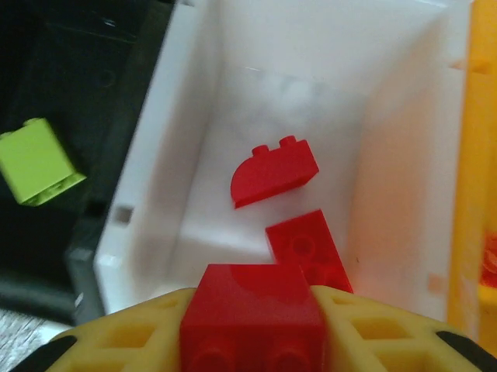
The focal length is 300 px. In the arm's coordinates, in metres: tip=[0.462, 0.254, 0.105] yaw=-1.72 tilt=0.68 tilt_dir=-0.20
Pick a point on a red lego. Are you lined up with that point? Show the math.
Red lego: pixel (273, 172)
Spot straight below the gripper: (254, 301)
Offset right in the image ≈ 0.015 m
Offset up in the image ≈ 0.057 m
Image right, in the arm's axes = (cos(yaw), sin(yaw)) = (cos(-1.72), sin(-1.72)) = (-0.149, -0.989)
Image up, in the arm's axes = (-sin(yaw), cos(yaw)) = (0.989, -0.149)
Move = offset right × image right + offset up × image up = 0.015 × (-0.149, -0.989) + 0.057 × (0.989, -0.149) = (0.054, -0.023) m
Goal = tip + move = (0.462, 0.254) + (0.054, -0.023) = (0.516, 0.231) m
Length of the move = √(0.054² + (-0.023)²) = 0.059 m
Lined up (within 0.02 m)? 0.059 ≥ 0.02, so no
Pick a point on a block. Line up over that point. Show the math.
Block: pixel (36, 168)
Spot straight below the gripper: (254, 301)
Offset right in the image ≈ -0.114 m
Offset up in the image ≈ 0.062 m
Image right, in the arm's axes = (cos(yaw), sin(yaw)) = (cos(-1.72), sin(-1.72)) = (-0.149, -0.989)
Image up, in the arm's axes = (-sin(yaw), cos(yaw)) = (0.989, -0.149)
Move = offset right × image right + offset up × image up = -0.114 × (-0.149, -0.989) + 0.062 × (0.989, -0.149) = (0.078, 0.104) m
Goal = tip + move = (0.462, 0.254) + (0.078, 0.104) = (0.540, 0.358) m
Length of the move = √(0.078² + 0.104²) = 0.130 m
Lined up before the move (within 0.02 m)? 0.130 ≥ 0.02, so no
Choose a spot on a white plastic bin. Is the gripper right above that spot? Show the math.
White plastic bin: pixel (358, 77)
Spot straight below the gripper: (254, 301)
Offset right in the image ≈ 0.069 m
Offset up in the image ≈ 0.120 m
Image right, in the arm's axes = (cos(yaw), sin(yaw)) = (cos(-1.72), sin(-1.72)) = (-0.149, -0.989)
Image up, in the arm's axes = (-sin(yaw), cos(yaw)) = (0.989, -0.149)
Move = offset right × image right + offset up × image up = 0.069 × (-0.149, -0.989) + 0.120 × (0.989, -0.149) = (0.108, -0.086) m
Goal = tip + move = (0.462, 0.254) + (0.108, -0.086) = (0.570, 0.168) m
Length of the move = √(0.108² + (-0.086)²) = 0.138 m
Lined up (within 0.02 m)? 0.138 ≥ 0.02, so no
